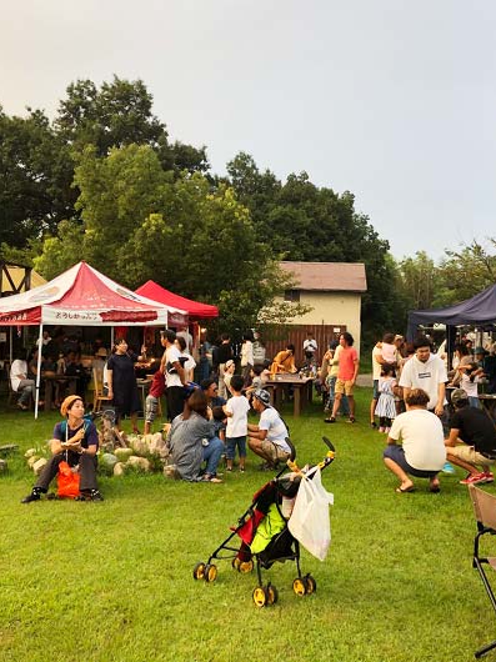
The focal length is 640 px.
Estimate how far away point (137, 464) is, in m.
7.684
